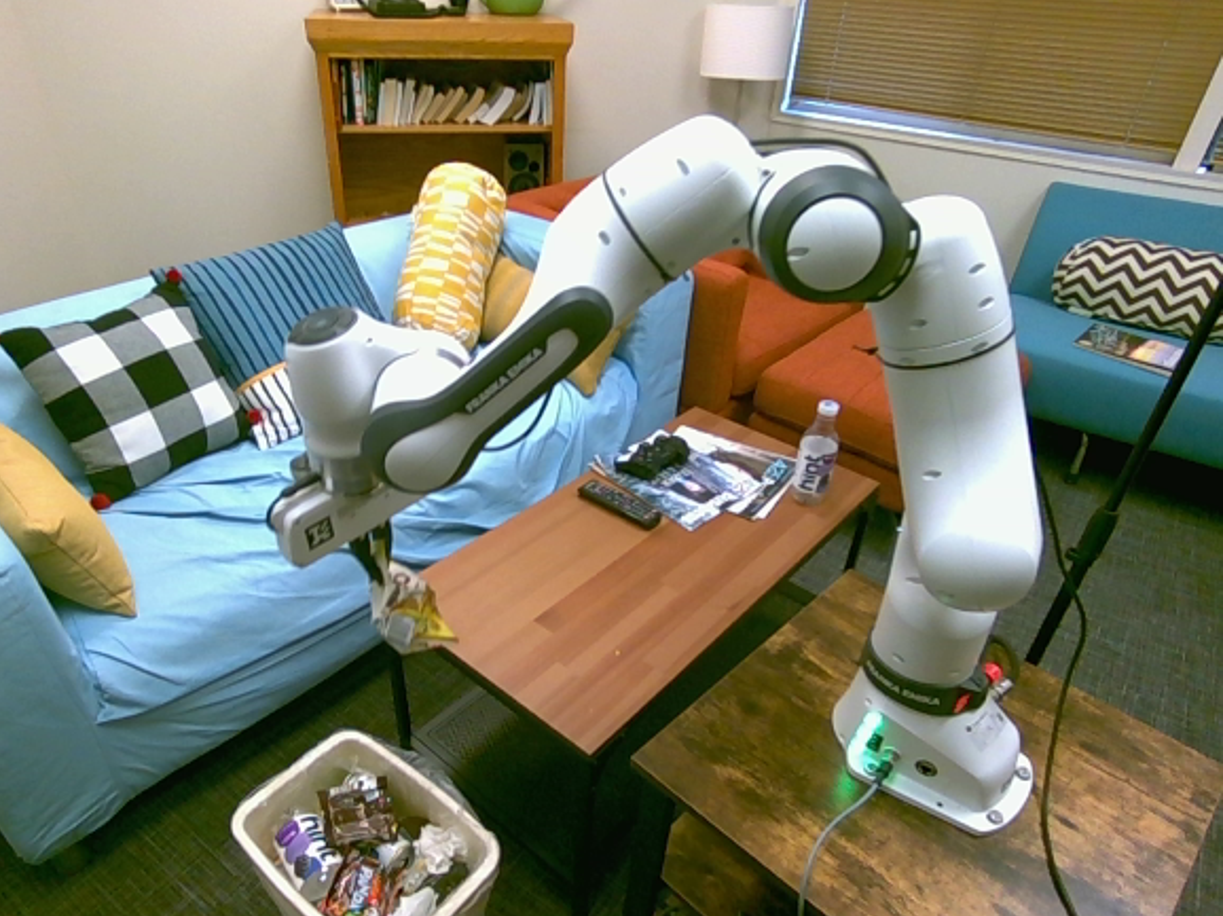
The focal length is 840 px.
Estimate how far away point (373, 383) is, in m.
0.810
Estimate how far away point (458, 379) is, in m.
0.723
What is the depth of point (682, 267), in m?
0.710
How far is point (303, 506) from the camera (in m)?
0.859
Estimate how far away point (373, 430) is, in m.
0.737
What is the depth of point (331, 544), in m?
0.909
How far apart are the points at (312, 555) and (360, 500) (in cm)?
7.7
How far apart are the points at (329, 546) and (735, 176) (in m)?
0.547
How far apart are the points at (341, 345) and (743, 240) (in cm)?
36.5
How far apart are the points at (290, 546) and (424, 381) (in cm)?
24.3
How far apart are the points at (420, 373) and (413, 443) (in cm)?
8.1
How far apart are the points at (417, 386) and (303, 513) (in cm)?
20.3
